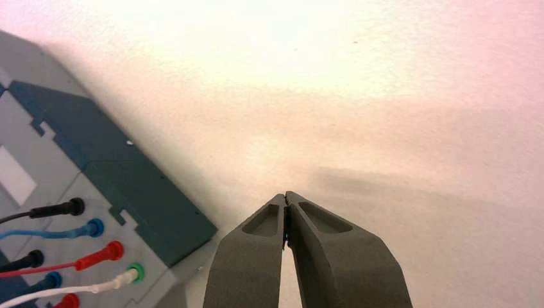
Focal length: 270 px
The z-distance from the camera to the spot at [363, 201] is 24.1 cm.
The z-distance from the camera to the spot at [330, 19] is 25.2 cm.
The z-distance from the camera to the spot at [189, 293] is 27.5 cm.
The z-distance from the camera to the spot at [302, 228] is 10.3 cm.
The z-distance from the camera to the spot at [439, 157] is 22.9 cm.
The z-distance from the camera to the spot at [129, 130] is 29.4 cm.
